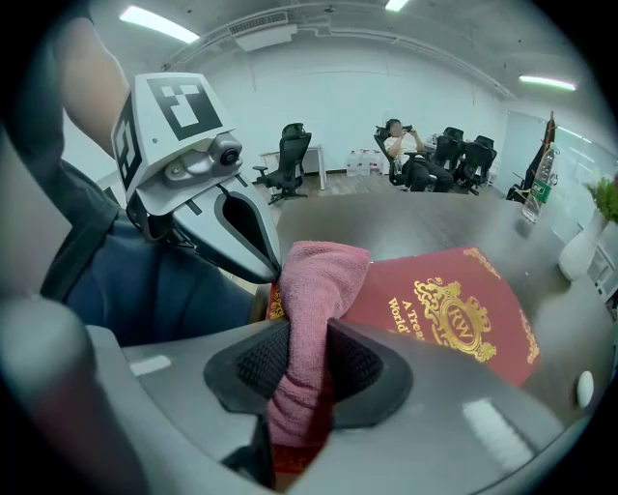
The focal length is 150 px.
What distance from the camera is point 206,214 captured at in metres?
0.096

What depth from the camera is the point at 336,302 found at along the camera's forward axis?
0.354ft

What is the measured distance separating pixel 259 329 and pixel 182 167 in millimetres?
121

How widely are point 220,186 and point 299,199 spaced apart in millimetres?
309

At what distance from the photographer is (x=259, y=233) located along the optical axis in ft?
0.448

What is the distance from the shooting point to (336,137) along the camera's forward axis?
2451mm

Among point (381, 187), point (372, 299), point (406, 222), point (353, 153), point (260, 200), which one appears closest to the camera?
point (372, 299)

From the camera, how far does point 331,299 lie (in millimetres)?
105

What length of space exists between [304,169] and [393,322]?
9.984 feet

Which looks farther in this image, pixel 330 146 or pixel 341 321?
pixel 330 146

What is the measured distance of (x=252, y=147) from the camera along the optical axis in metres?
2.577

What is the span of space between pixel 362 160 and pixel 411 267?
10.826ft

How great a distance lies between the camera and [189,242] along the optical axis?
0.097m

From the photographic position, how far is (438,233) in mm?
232

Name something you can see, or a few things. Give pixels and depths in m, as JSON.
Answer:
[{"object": "pink cloth", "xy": [314, 291], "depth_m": 0.104}]

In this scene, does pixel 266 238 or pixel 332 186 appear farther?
pixel 332 186

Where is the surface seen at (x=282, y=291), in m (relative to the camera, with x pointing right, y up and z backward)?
(-0.022, -0.036, -0.117)

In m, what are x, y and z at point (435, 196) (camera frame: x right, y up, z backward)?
(0.380, 0.155, -0.346)
